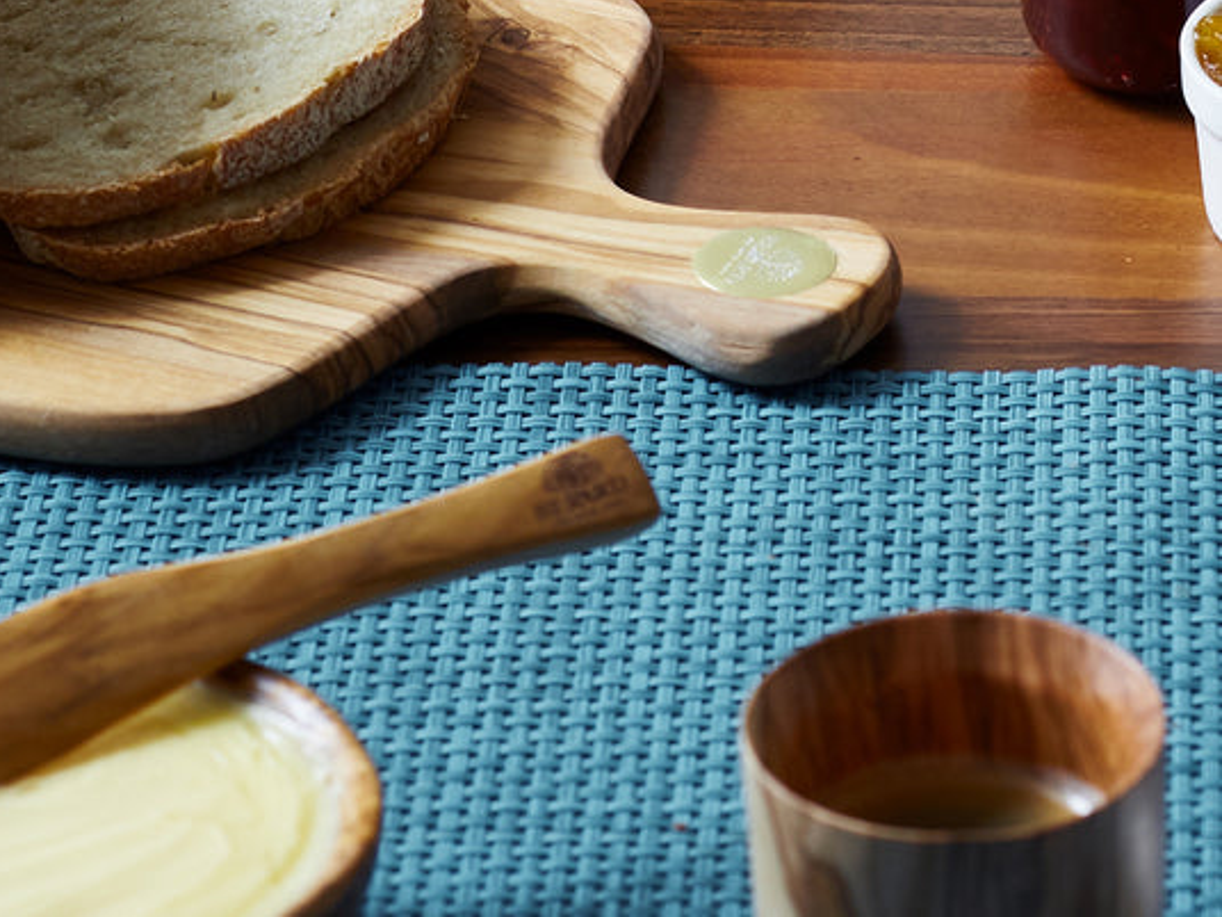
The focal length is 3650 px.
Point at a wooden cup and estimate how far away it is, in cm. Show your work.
Position in the image: (960, 735)
Opposite edges: (746, 776), (1161, 772)
Apparent span = sqrt((1161 - 746)^2 + (776 - 772)^2) = 415 px
Real span ≈ 6.7 cm
Depth = focal length * real span / apparent span = 3650 * 6.7 / 415 = 58.9 cm
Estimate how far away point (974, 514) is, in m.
0.708
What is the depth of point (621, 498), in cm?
63.3
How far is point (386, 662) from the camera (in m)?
0.688
